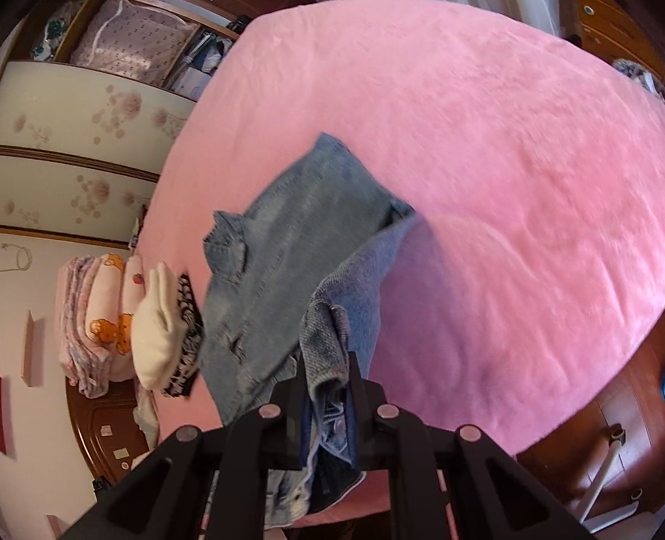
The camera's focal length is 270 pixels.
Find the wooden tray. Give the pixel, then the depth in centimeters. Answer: I don't see any wooden tray in this image.
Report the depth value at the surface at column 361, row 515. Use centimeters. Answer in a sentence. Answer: By my estimate, the surface at column 361, row 515 is 27.6 cm from the camera.
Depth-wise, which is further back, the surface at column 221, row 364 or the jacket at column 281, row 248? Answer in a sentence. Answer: Of the two, the surface at column 221, row 364 and the jacket at column 281, row 248, the farther is the surface at column 221, row 364.
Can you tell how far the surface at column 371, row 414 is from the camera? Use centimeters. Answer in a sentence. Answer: The depth of the surface at column 371, row 414 is 7.2 cm.
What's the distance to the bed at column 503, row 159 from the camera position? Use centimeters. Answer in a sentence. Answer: The camera sees the bed at column 503, row 159 at a depth of 23.8 cm.
